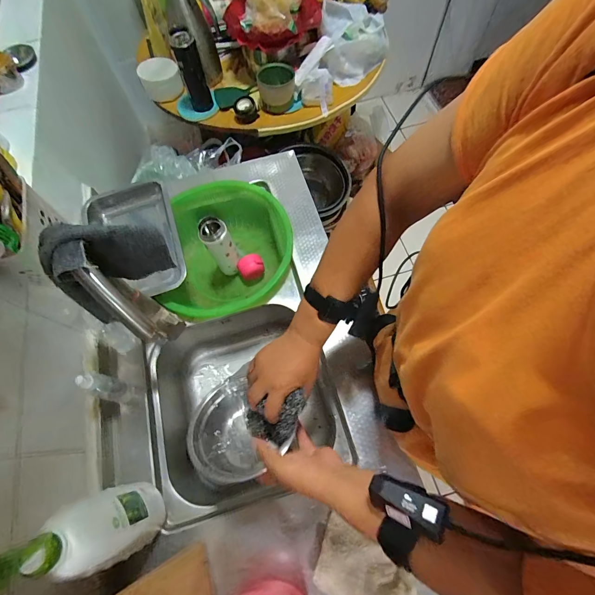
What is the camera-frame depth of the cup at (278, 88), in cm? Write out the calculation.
Edges: (276, 63), (276, 114)
Real size across the view ≈ 14.4 cm
Size in pixels = 114 - 63 = 51 px
Focal length ≈ 320 px
Distance = focal length * real size / size in pixels = 320 * 14.4 / 51 = 90.4 cm
